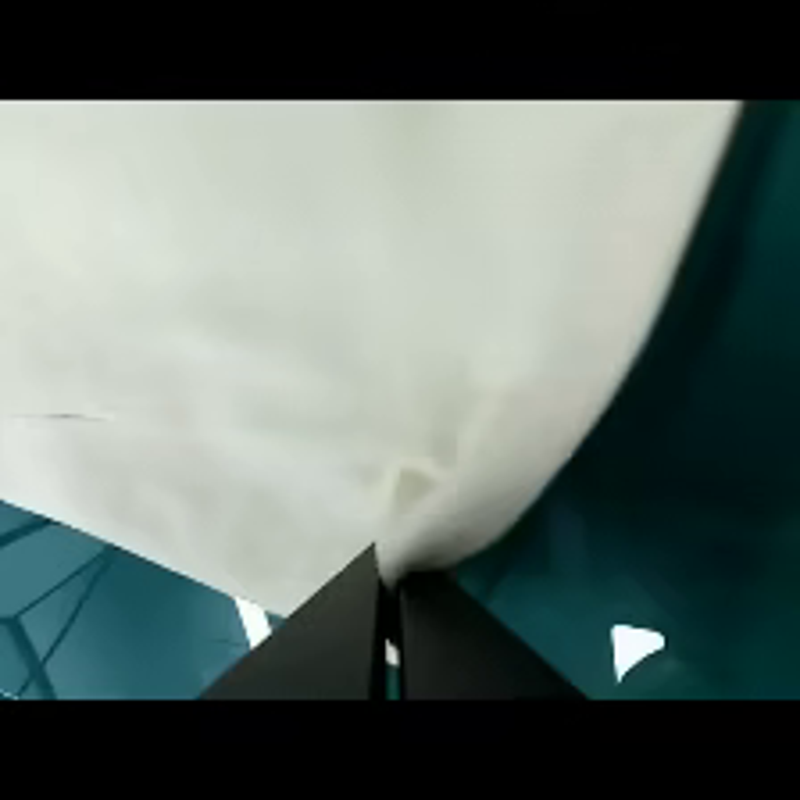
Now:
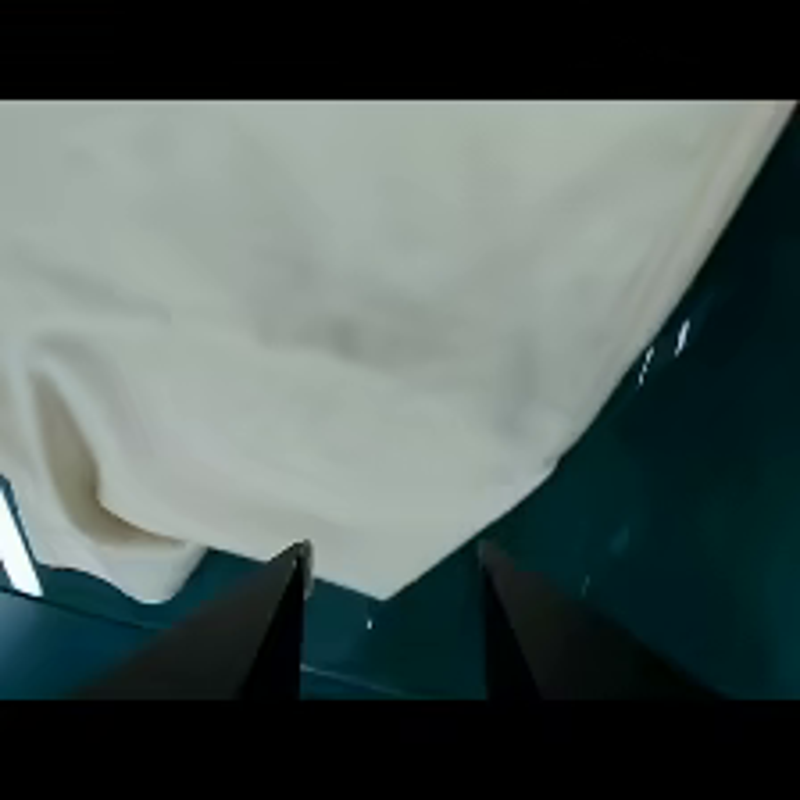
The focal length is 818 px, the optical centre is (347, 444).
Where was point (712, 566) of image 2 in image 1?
out of view
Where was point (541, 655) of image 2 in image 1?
on the gripper
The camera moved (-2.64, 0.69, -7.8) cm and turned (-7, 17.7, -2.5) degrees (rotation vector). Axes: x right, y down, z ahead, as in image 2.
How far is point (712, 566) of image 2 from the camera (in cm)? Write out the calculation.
Match in image 1: out of view, so can't triangulate
Depth: about 23.8 cm
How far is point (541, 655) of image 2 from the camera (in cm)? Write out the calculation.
Match in image 1: it moves with the camera, so can't triangulate
Depth: about 11.9 cm
